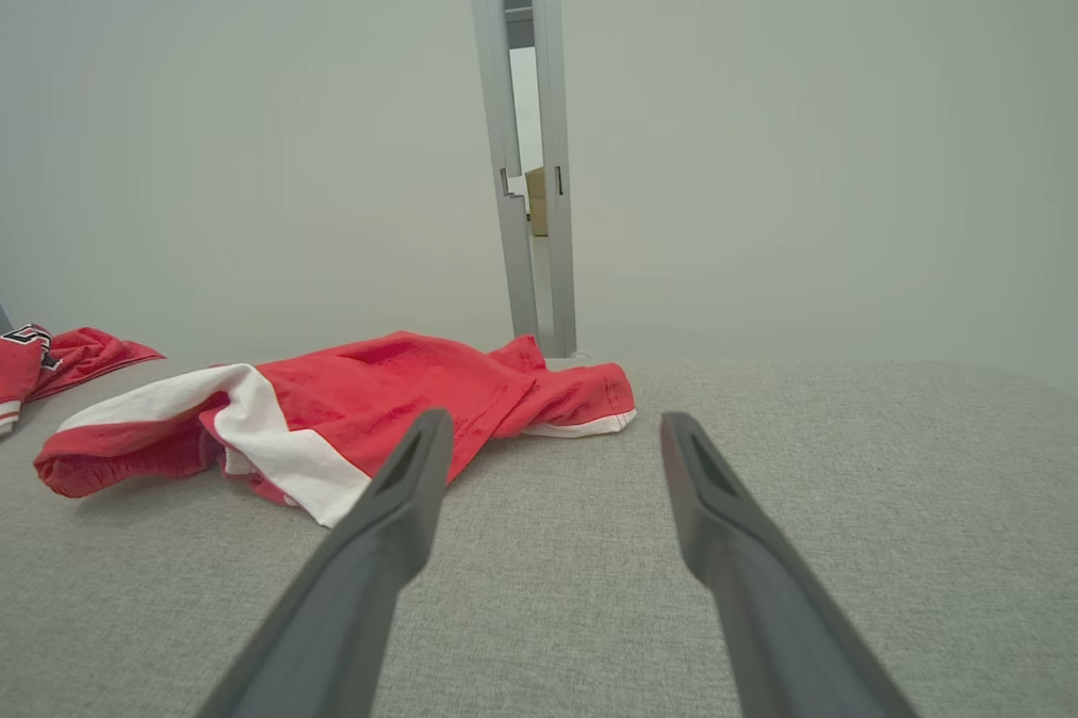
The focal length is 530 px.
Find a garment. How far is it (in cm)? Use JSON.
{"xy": [297, 422], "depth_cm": 31.1}
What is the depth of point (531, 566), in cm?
25.7
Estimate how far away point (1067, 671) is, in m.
0.19
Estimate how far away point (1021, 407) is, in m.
0.36
